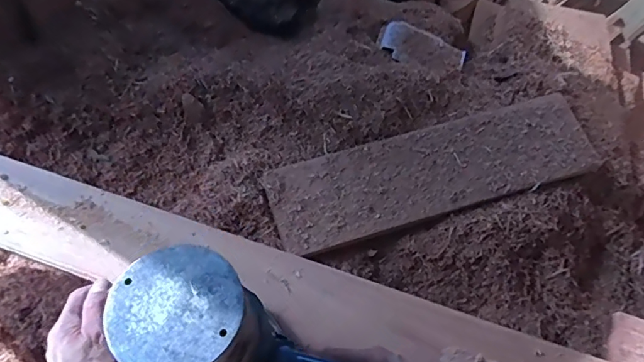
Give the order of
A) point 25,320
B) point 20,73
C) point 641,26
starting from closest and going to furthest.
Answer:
point 25,320 < point 20,73 < point 641,26

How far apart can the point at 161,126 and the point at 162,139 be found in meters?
0.028

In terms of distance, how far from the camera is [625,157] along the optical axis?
3.503ft

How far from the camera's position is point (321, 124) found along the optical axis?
0.969 metres

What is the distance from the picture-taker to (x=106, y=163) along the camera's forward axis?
101.9 centimetres

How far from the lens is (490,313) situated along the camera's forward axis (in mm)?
917

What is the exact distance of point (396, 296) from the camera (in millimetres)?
579

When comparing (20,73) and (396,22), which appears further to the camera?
(396,22)

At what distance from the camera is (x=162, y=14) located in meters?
1.124

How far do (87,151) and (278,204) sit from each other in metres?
0.463

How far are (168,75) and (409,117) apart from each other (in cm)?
51.7

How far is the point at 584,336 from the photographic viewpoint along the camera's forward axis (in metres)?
0.910

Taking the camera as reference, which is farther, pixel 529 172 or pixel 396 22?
pixel 396 22

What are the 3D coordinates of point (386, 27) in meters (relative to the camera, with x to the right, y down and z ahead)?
(0.159, -0.380, 1.173)

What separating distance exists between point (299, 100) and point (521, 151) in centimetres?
46.1

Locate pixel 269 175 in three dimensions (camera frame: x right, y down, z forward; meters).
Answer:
(-0.102, -0.010, 0.926)

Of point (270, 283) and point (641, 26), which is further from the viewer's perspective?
point (641, 26)

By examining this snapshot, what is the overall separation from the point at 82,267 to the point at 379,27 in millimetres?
920

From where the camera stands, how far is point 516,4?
1261 millimetres

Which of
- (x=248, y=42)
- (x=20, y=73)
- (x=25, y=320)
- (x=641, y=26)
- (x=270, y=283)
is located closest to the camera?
(x=270, y=283)

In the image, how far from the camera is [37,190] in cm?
63.2

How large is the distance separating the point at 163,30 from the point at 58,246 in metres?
0.679

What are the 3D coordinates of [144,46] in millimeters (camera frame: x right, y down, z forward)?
(-402, -304, 1077)
